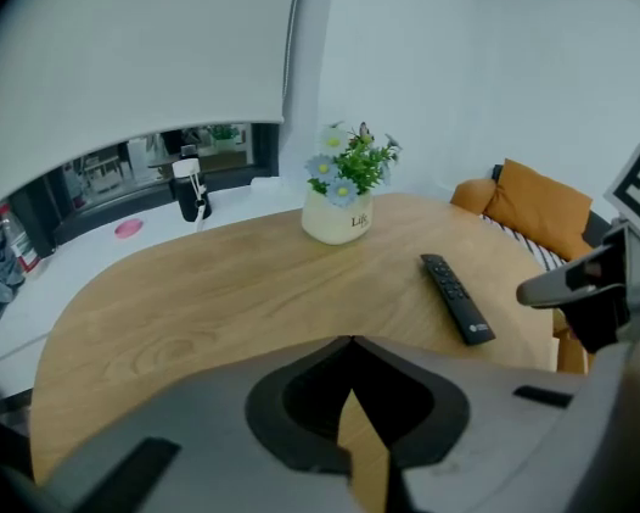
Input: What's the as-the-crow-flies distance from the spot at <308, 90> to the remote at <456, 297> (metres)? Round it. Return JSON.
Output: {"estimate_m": 0.57}
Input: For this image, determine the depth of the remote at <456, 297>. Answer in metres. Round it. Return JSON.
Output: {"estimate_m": 0.19}
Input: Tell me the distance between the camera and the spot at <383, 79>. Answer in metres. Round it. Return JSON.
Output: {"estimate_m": 0.41}
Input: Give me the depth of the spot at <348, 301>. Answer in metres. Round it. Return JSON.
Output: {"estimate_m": 0.21}
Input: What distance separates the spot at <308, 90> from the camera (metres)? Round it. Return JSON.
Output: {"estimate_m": 0.39}
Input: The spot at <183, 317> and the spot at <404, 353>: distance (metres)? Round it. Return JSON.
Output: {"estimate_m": 0.22}
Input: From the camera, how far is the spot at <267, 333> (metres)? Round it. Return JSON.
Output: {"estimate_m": 0.18}
